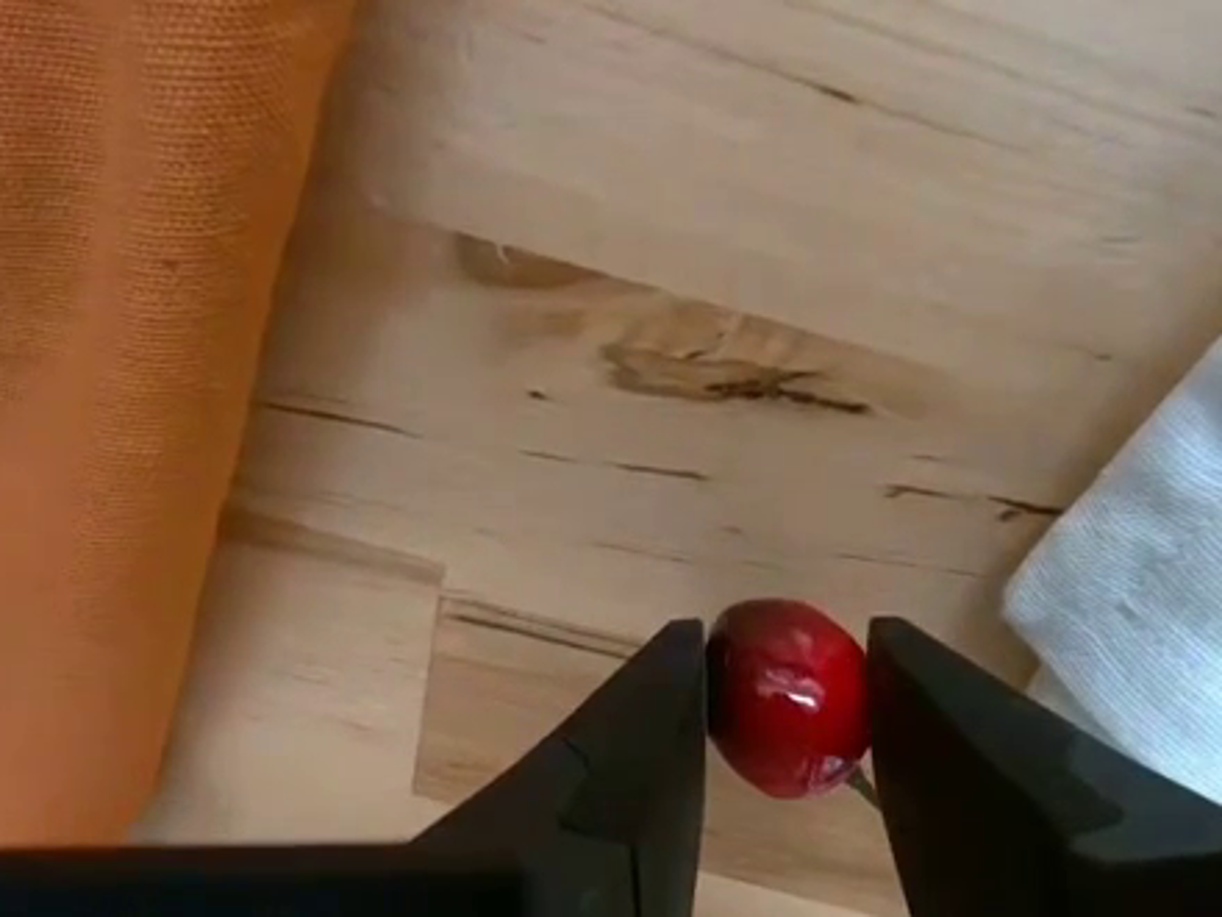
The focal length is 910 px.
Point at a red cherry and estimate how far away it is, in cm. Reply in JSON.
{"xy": [790, 732], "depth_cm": 10.1}
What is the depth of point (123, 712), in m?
0.12
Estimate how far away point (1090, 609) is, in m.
0.10
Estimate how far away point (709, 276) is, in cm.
10.0
